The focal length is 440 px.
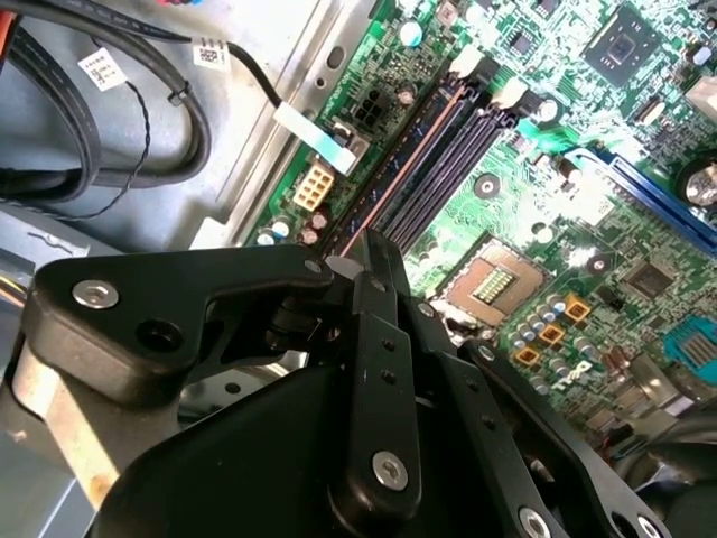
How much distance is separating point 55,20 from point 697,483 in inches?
12.22

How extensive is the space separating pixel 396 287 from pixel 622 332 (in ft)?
0.592

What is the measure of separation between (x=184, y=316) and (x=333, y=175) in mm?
121

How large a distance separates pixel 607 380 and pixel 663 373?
32mm

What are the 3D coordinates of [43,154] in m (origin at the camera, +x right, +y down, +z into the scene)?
(-0.144, -0.052, 0.200)

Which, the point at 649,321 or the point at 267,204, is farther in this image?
the point at 649,321

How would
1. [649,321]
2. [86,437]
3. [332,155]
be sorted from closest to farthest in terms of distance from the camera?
[86,437] < [332,155] < [649,321]

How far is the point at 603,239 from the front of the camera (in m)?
0.214

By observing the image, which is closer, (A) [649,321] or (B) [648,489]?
(B) [648,489]

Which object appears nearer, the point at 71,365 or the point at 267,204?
the point at 71,365

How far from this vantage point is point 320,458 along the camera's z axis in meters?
0.069

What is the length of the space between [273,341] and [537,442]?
0.211 ft

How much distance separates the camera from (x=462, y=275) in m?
0.221

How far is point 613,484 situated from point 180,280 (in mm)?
93

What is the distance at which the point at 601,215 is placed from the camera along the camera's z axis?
0.207m

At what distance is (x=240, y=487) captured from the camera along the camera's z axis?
5.9cm

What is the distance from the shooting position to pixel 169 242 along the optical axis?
0.753 feet

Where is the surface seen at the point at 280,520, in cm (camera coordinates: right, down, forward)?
(-1.0, 3.3, 5.7)

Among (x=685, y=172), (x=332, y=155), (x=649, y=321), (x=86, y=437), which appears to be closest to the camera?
(x=86, y=437)

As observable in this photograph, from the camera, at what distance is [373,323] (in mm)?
99

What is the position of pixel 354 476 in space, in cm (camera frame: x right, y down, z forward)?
(0.0, 2.9, 6.0)

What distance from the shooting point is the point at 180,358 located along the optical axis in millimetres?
69

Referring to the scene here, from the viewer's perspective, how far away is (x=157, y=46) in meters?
0.176
